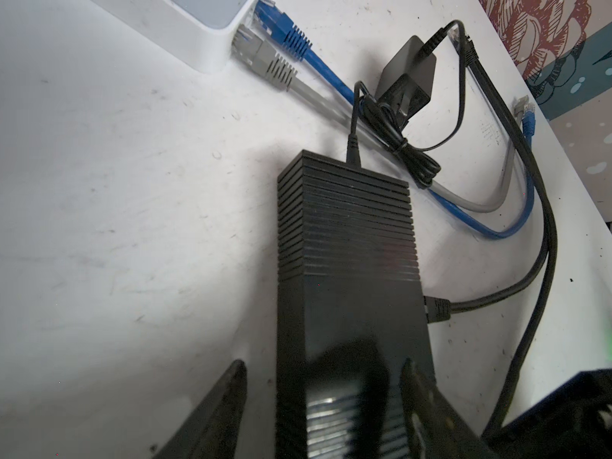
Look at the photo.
The left-right offset of the white box at 194,24 with respect to the end effector is 5.0 cm to the left.
Looking through the wrist camera, the vertical separation between the gripper's forward line and the white box at 194,24 is 10.8 cm up.
In the pointing direction, the distance still to close between the jaws and the white box at 194,24 is 6.6 cm.
